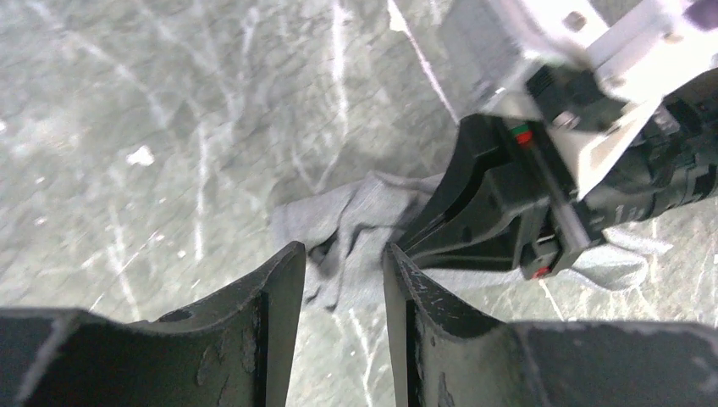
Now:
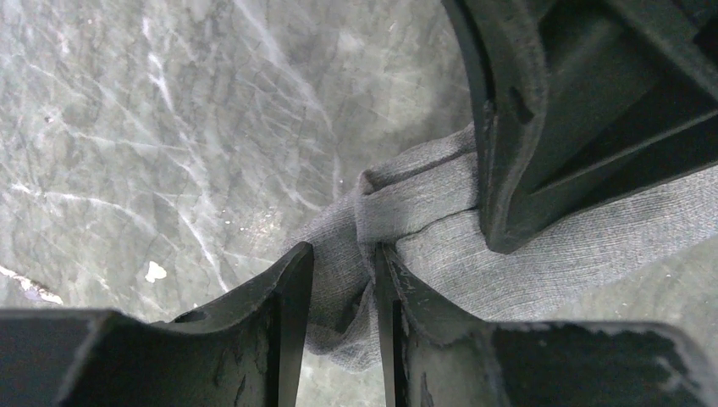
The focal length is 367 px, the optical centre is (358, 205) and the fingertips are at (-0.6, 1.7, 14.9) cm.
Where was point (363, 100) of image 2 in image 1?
[372, 132]
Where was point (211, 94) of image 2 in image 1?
[281, 64]
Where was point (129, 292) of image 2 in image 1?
[100, 160]
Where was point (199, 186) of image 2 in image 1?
[229, 116]
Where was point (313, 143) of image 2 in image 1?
[328, 138]
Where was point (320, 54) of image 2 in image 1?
[363, 91]
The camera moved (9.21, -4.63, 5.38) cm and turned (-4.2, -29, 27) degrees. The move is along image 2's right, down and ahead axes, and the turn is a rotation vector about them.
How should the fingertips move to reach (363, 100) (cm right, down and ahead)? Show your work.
In image 1: (372, 132)
Lens distortion: small
Without the rotation = (372, 132) rotated by (4.2, 29, -27) degrees = (523, 46)
Parallax in x = 523 - 363 = 160 px
Pixels from centre = 523 - 358 = 165 px
Depth = (focal length * move right - pixels from centre * move ahead) / parallax = (367 * 9.21 - 165 * 5.38) / 160 = (3380.07 - 887.7) / 160 = 2492.37 / 160 = 15.6 cm
Right of the camera = (x - centre x) * depth / focal length = (363 - 358) * 15.6 / 367 = 0.2 cm
Down from the camera = (y - centre y) * depth / focal length = (100 - 205) * 15.6 / 367 = -4.5 cm
From the fingertips = (right, down, depth) - fingertips = (0.2, -4.5, 15.6) - (-0.6, 1.7, 14.9) = (0.8, -6.2, 0.7) cm
Is that point where the fingertips would close? no
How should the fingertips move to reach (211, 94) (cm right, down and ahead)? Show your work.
In image 1: (281, 64)
Lens distortion: small
Without the rotation = (281, 64) rotated by (4.2, 29, -27) degrees = (400, 44)
Parallax in x = 400 - 211 = 189 px
Pixels from centre = 400 - 358 = 42 px
Depth = (focal length * move right - pixels from centre * move ahead) / parallax = (367 * 9.21 - 42 * 5.38) / 189 = (3380.07 - 225.96) / 189 = 3154.11 / 189 = 16.7 cm
Right of the camera = (x - centre x) * depth / focal length = (211 - 358) * 16.7 / 367 = -6.7 cm
Down from the camera = (y - centre y) * depth / focal length = (94 - 205) * 16.7 / 367 = -5.1 cm
From the fingertips = (right, down, depth) - fingertips = (-6.7, -5.1, 16.7) - (-0.6, 1.7, 14.9) = (-6.1, -6.8, 1.8) cm
Is that point where the fingertips would close? no
